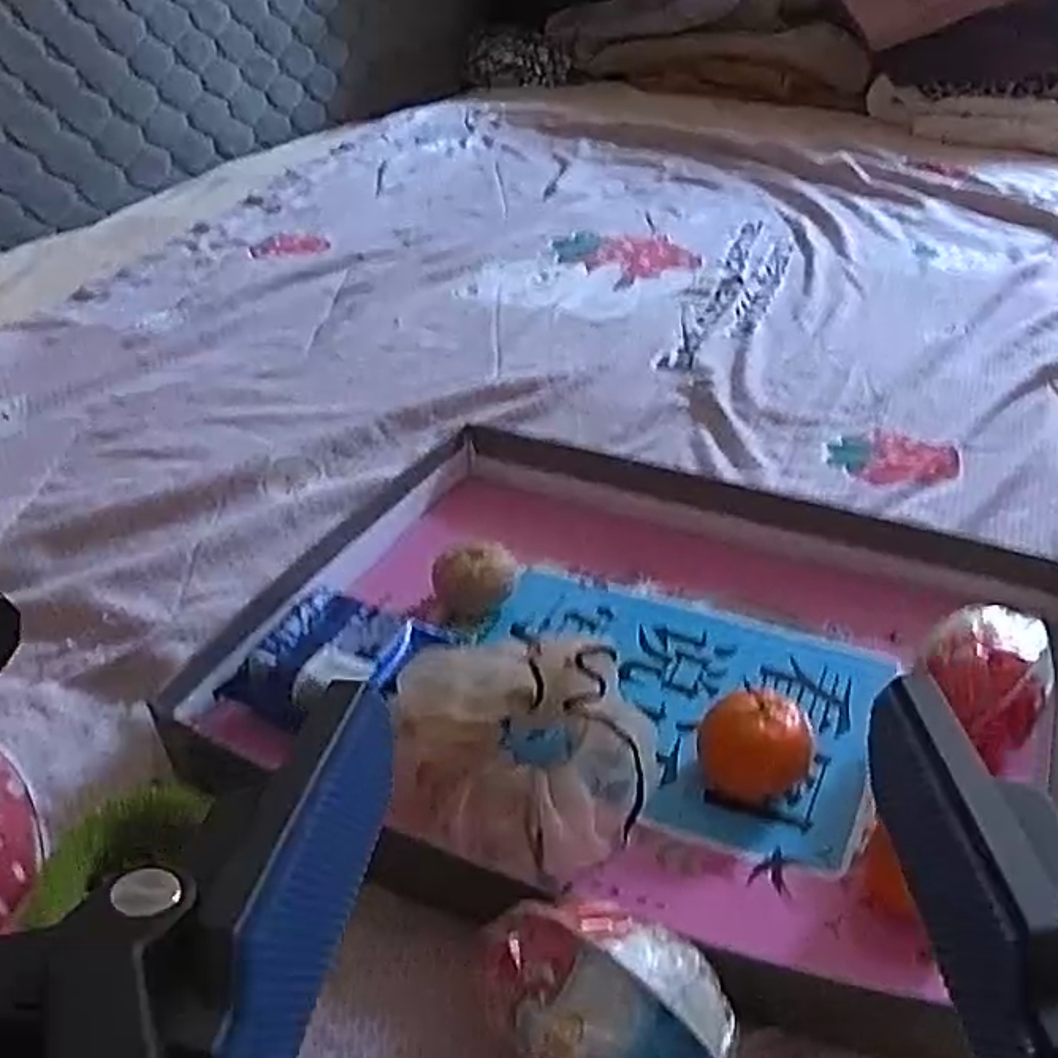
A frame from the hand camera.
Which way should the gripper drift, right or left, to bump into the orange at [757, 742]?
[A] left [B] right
B
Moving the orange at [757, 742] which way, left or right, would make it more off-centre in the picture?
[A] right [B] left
A
